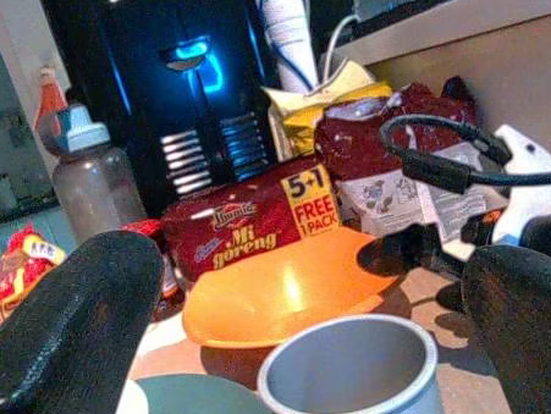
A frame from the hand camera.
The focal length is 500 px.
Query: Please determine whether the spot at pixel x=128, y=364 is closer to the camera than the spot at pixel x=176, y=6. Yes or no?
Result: Yes
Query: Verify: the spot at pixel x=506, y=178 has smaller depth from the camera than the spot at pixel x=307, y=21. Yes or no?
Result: Yes
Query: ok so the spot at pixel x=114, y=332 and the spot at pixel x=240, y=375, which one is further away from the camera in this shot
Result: spot at pixel x=240, y=375
